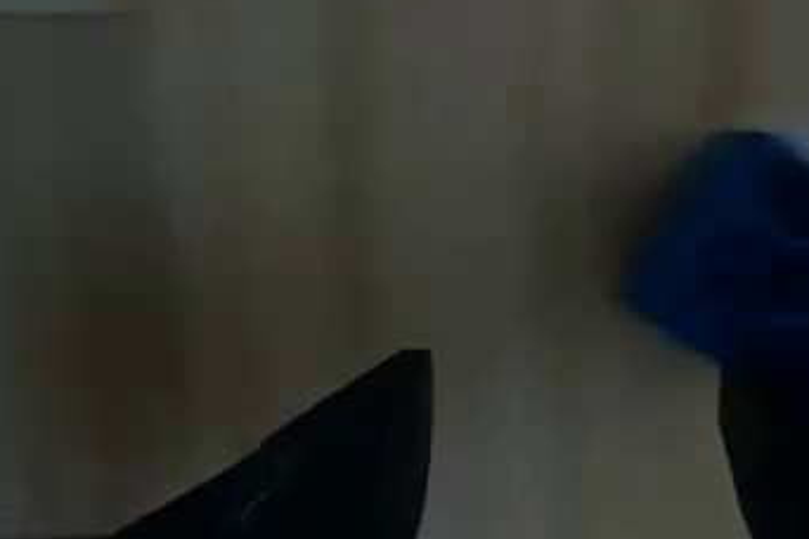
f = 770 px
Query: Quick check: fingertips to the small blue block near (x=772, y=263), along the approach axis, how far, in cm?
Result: 0.7 centimeters.
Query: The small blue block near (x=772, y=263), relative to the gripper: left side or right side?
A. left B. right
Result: B
